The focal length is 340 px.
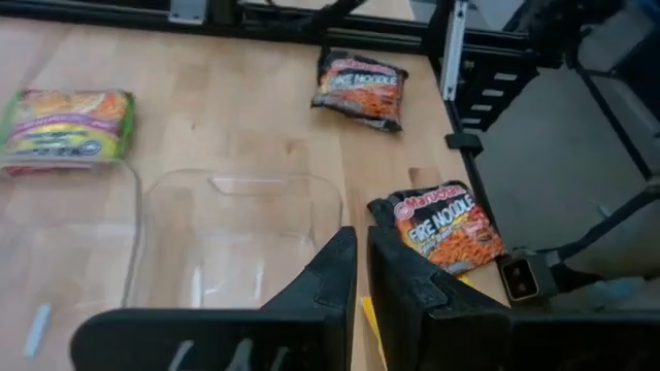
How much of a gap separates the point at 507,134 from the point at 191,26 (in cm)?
168.2

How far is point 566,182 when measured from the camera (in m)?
1.652

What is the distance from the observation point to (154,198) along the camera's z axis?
388mm

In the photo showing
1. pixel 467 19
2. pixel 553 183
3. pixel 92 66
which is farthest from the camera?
pixel 553 183

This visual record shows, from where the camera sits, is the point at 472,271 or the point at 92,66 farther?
the point at 92,66

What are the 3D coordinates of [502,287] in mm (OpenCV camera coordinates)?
(205, 118, 400)

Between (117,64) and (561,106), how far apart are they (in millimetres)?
2251

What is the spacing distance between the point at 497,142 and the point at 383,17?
4.377 ft

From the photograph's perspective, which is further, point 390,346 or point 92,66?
point 92,66

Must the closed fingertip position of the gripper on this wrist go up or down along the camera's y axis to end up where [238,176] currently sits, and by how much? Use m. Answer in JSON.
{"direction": "up", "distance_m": 0.034}

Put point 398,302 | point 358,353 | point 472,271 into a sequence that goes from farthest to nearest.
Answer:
point 472,271 → point 358,353 → point 398,302

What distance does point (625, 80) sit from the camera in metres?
2.200

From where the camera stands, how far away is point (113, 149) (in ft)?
1.243

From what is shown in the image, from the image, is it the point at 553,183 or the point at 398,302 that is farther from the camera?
the point at 553,183

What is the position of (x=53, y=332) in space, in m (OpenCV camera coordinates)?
(-0.258, 0.133, 0.305)

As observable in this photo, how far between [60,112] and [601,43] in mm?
3192

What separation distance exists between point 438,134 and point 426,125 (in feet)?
0.080

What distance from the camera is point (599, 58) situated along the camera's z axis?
230.2 centimetres

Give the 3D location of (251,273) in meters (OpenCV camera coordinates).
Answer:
(-0.089, 0.093, 0.365)

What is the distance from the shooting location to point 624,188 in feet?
5.582

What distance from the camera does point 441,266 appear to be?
381 millimetres

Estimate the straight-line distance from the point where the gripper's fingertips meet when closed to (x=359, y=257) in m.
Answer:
0.295

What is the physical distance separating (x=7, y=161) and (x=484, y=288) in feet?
1.824

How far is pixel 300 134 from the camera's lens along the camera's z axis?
0.472m

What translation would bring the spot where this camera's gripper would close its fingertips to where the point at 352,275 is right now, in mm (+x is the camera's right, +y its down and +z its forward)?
(-6, 0, -36)

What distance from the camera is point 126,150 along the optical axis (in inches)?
15.85

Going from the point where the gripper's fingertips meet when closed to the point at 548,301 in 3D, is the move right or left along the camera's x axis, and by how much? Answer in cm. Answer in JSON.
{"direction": "right", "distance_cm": 22.8}
